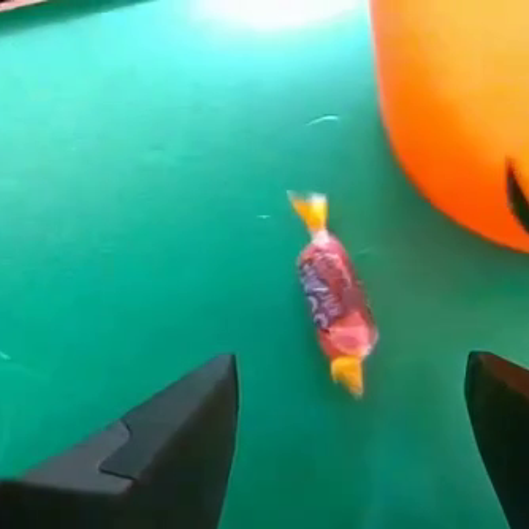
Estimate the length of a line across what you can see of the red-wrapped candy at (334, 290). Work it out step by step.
Physical size ~ 1.5 cm
Endpoints: (308, 299), (359, 283)
Size in the image = sqrt((359 - 308)**2 + (299 - 283)**2) = 53 px
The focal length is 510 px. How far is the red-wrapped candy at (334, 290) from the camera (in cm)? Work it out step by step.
Depth = focal length * physical size / size in the image = 510 * 1.5 / 53 = 14.4 cm
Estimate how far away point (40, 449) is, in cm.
14.0
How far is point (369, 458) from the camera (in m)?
0.13
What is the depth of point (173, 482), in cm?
6.7
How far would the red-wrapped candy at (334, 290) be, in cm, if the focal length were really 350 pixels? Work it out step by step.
Depth = focal length * physical size / size in the image = 350 * 1.5 / 53 = 9.9 cm
